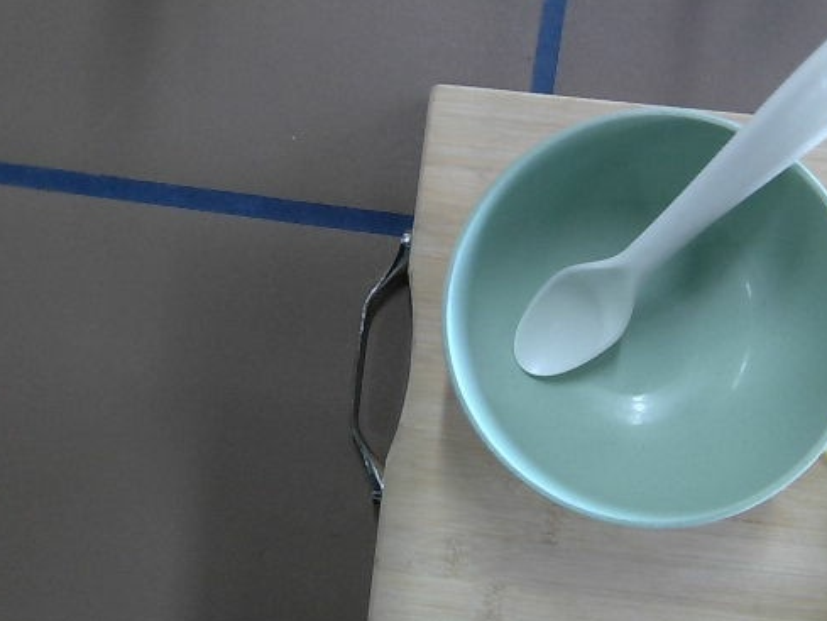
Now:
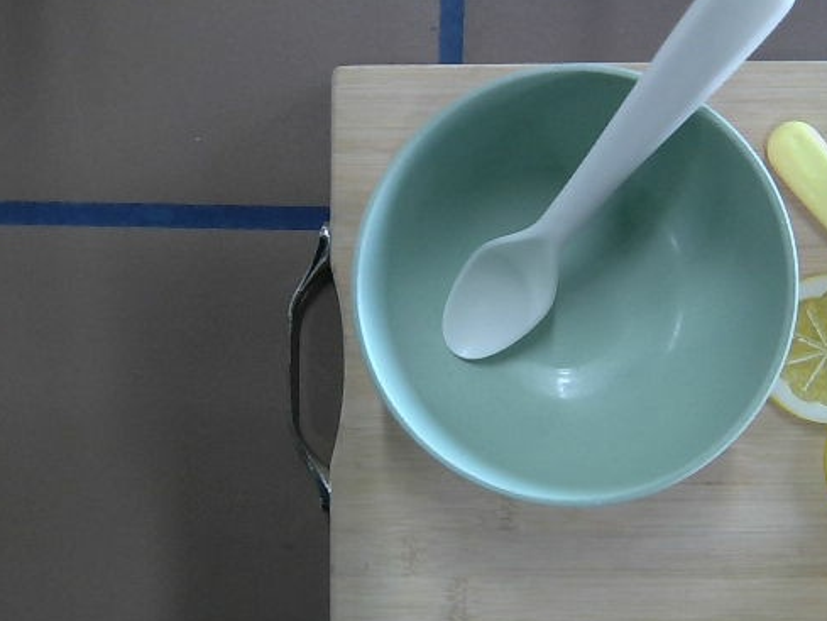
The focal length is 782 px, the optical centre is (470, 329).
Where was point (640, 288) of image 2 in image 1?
[706, 326]
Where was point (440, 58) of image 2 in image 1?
[532, 87]
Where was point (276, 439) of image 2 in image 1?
[334, 431]
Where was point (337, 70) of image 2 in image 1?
[436, 87]
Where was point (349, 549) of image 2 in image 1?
[394, 545]
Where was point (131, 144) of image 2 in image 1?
[229, 135]
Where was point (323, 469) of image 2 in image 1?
[378, 465]
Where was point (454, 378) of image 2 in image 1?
[520, 391]
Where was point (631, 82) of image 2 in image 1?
[730, 132]
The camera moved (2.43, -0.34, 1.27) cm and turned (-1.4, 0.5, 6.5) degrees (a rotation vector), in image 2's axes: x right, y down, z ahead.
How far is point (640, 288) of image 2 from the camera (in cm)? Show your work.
Match in image 1: (706, 326)
Lens distortion: small
With the camera's turn undone = (706, 326) rotated by (1.4, -0.5, -6.5) degrees = (696, 281)
Parallax in x = 696 - 640 = 56 px
Pixels from centre = 696 - 470 = 226 px
Depth = (focal length * move right - pixels from centre * move ahead) / parallax = (782 * 2.43 - 226 * 1.27) / 56 = (1900.26 - 287.02) / 56 = 1613.24 / 56 = 28.8 cm
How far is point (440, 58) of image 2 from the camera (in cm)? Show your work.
Match in image 1: (532, 87)
Lens distortion: small
With the camera's turn undone = (532, 87) rotated by (1.4, -0.5, -6.5) degrees = (497, 61)
Parallax in x = 497 - 440 = 57 px
Pixels from centre = 497 - 470 = 27 px
Depth = (focal length * move right - pixels from centre * move ahead) / parallax = (782 * 2.43 - 27 * 1.27) / 57 = (1900.26 - 34.29) / 57 = 1865.97 / 57 = 32.7 cm
